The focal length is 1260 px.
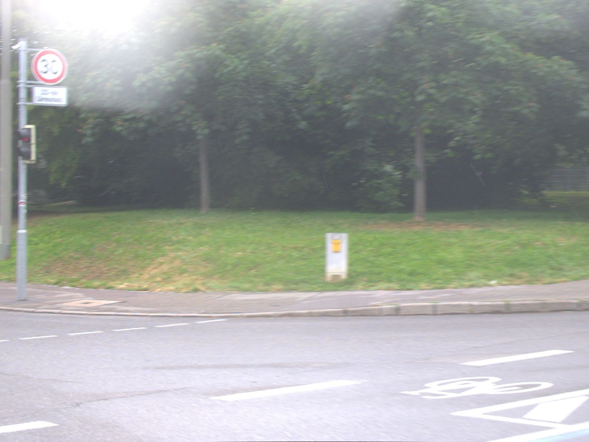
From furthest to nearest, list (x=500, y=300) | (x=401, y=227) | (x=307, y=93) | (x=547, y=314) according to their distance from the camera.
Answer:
(x=307, y=93)
(x=401, y=227)
(x=500, y=300)
(x=547, y=314)

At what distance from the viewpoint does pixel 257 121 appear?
30485mm

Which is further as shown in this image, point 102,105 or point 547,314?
point 102,105

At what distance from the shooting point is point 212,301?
821 inches

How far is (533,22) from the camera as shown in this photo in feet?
91.9

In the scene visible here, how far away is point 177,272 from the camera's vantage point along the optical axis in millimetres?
23790

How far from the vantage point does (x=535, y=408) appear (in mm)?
9562

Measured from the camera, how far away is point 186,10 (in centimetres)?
3001

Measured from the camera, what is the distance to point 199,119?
29288 millimetres

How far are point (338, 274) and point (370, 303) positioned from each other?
2839mm

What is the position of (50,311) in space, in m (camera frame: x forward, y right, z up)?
(19.90, -3.83, -1.41)

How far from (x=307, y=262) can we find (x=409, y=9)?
5773mm

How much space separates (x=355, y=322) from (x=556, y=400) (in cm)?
757

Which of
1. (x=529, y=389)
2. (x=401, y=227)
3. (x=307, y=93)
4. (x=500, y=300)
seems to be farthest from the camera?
(x=307, y=93)

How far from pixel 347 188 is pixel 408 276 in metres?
12.1

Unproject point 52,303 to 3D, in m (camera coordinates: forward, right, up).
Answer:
(21.11, -4.04, -1.36)

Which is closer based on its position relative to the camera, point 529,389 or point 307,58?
point 529,389

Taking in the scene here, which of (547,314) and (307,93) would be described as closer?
(547,314)

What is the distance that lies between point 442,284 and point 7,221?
17.9 metres

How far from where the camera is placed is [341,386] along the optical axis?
36.1ft

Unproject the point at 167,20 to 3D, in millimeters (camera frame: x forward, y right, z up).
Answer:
(30876, -3109, 4857)

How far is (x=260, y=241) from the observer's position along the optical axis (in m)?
24.6

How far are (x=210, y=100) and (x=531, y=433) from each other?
73.0ft
